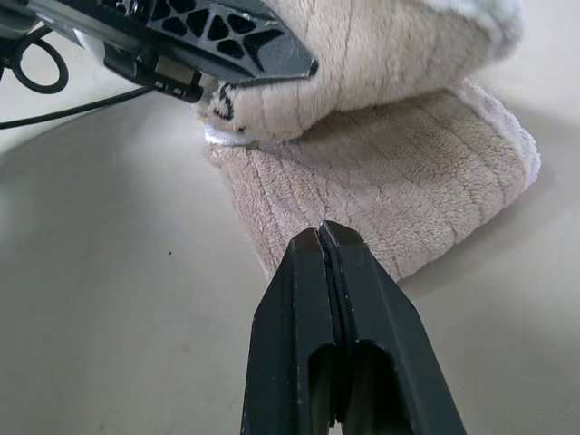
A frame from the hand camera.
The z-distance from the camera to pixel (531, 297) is 0.13 m.
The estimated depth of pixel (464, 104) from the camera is 0.14 m.
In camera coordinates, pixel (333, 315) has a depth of 0.06 m.
